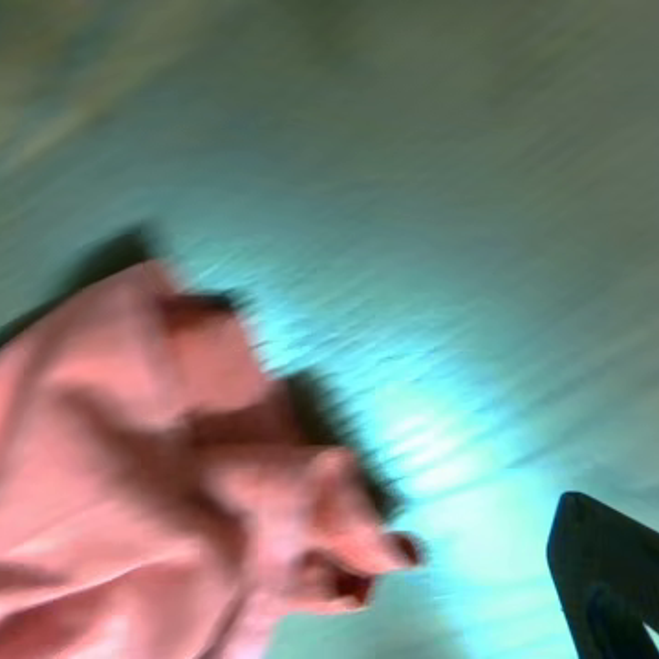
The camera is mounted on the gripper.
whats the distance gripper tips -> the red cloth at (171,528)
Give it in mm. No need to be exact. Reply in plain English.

The gap is 93 millimetres.

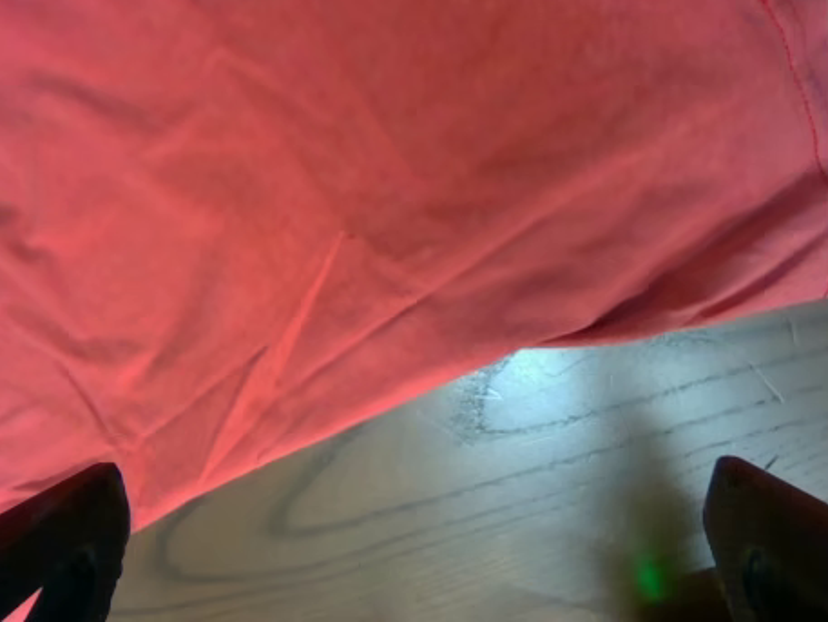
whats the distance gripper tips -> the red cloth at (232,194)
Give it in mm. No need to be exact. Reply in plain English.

The gap is 189 millimetres.

